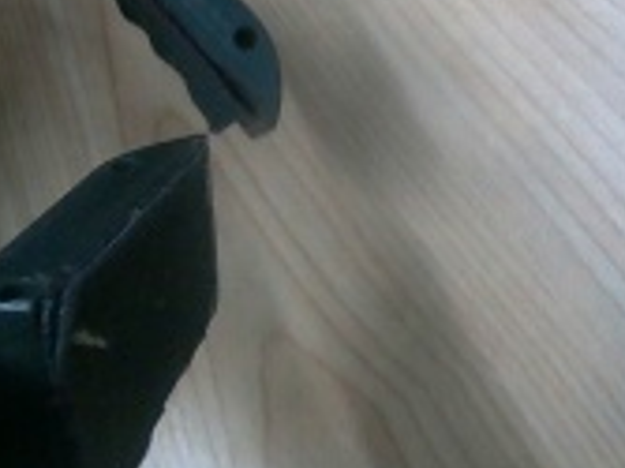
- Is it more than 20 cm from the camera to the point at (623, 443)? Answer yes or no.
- no
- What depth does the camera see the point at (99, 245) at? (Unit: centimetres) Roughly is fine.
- The camera is 7 cm from the point at (99, 245).
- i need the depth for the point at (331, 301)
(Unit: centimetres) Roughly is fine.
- Roughly 14 cm from the viewpoint.
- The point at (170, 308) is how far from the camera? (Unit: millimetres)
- It's about 85 mm away.
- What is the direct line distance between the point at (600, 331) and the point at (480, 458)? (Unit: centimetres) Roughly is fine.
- The distance is about 3 cm.
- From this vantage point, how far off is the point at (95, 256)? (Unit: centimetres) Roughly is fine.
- Depth: 7 cm.
